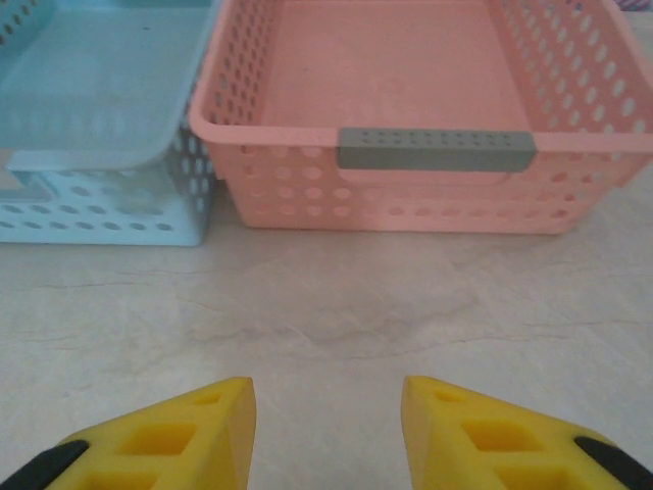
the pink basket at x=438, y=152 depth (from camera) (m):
0.161
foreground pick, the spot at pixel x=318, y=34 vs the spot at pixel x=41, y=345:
spot at pixel x=41, y=345
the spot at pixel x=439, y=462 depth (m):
0.065
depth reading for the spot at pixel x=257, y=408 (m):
0.186
